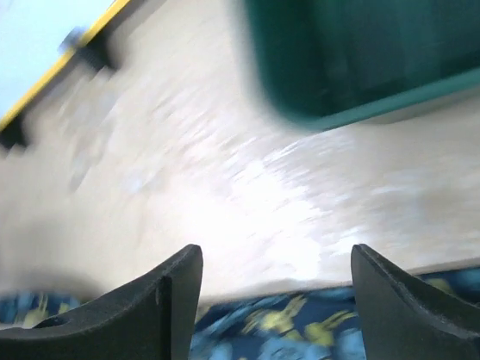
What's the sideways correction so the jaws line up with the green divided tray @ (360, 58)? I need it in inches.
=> About 1.9 inches right.
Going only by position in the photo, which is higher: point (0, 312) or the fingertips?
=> The fingertips are higher in the photo.
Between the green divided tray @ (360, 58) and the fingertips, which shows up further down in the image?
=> The fingertips are further down in the image.
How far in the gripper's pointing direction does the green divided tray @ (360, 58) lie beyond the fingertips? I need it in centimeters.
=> Approx. 12.0 centimeters.
